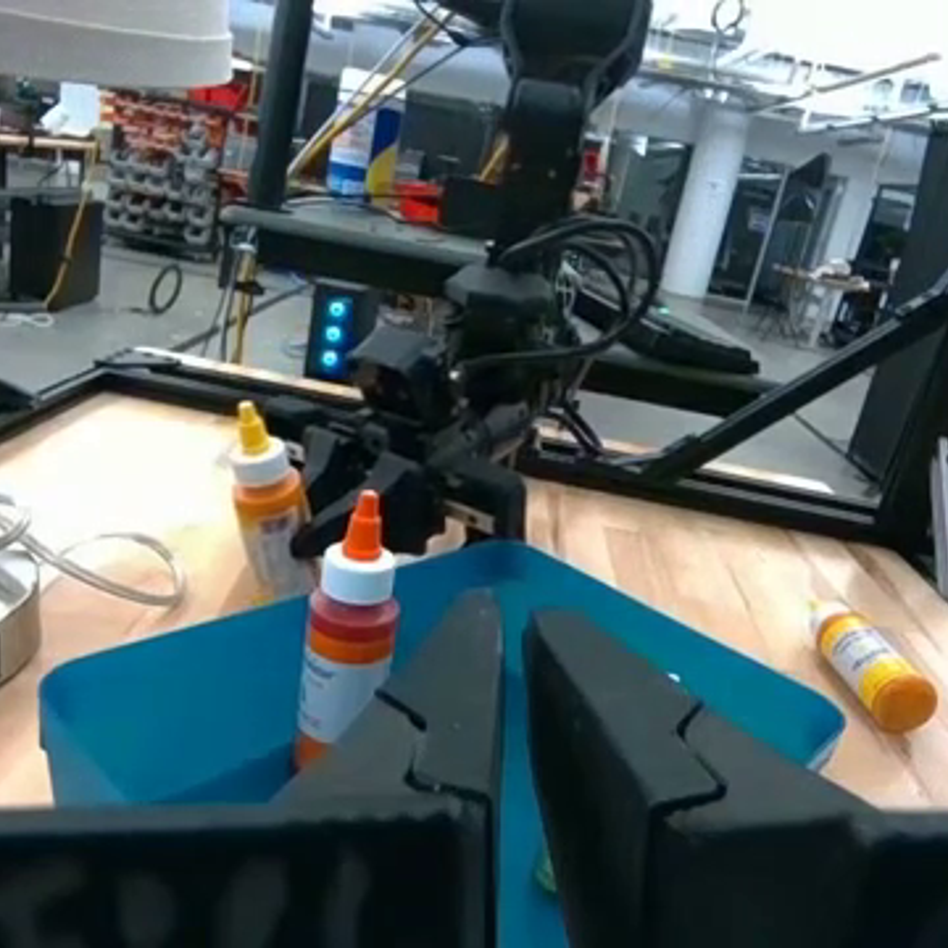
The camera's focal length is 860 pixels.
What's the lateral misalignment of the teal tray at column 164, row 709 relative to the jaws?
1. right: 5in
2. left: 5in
2
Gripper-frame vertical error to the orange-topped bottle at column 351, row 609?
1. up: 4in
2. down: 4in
2
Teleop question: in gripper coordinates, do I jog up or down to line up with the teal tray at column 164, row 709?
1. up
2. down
2
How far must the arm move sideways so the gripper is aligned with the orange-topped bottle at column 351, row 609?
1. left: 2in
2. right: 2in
1
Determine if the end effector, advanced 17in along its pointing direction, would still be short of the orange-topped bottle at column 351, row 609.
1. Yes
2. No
2
